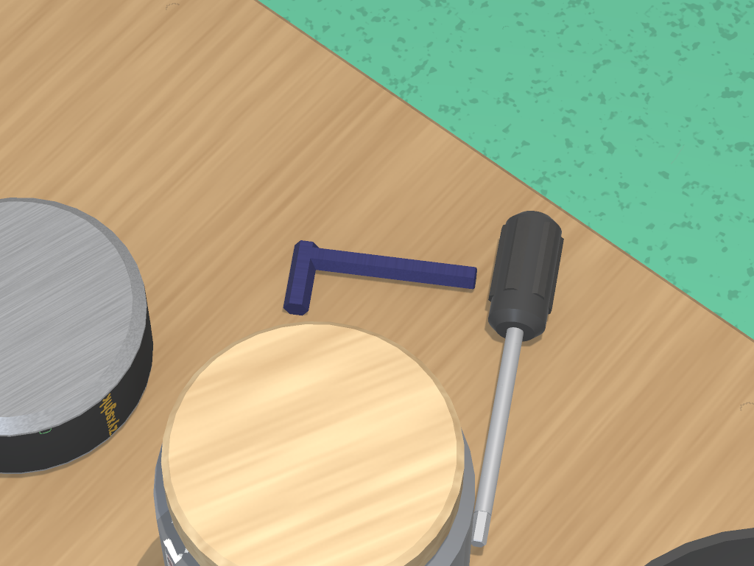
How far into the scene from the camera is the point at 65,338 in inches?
29.81

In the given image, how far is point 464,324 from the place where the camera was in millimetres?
800

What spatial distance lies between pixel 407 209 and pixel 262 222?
0.049 metres

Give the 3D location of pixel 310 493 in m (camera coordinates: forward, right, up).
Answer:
(0.616, -0.017, -0.053)

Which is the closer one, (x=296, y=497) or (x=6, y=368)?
(x=296, y=497)

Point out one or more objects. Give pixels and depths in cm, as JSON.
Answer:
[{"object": "hex key", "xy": [366, 267], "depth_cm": 80.3}]

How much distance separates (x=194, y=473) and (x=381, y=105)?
25.4cm

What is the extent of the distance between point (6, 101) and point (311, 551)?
0.954ft

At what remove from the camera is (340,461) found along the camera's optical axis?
0.620m

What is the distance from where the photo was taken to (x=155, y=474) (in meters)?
0.640

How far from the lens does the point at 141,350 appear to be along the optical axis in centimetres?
76.4

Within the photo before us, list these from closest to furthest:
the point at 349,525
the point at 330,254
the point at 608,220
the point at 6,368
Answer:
the point at 349,525 → the point at 6,368 → the point at 330,254 → the point at 608,220

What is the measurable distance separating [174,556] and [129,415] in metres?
0.155

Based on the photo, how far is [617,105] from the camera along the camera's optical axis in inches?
65.79

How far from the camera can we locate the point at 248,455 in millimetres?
621

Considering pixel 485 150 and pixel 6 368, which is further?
pixel 485 150

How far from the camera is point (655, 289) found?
31.76 inches

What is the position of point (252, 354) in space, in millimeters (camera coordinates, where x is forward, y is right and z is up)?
(636, -32, -18)
